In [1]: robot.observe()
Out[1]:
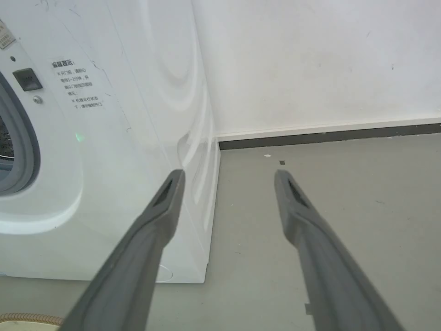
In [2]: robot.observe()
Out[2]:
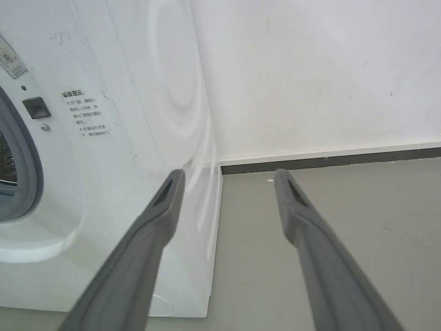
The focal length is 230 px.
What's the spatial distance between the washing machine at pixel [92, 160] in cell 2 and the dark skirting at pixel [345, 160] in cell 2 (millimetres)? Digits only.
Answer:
822
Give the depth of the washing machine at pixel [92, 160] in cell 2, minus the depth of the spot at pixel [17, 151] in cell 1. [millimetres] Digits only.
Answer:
-52
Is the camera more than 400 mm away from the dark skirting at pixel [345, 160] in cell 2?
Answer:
yes
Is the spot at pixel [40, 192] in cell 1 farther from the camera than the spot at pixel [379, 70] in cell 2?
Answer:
no
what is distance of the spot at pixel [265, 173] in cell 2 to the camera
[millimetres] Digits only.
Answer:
867
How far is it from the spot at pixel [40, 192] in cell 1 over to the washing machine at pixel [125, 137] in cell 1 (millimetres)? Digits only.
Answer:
230
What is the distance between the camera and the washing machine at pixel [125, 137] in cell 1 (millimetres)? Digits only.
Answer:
251
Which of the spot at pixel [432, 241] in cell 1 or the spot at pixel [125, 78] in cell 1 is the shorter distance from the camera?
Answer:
spot at pixel [125, 78] in cell 1
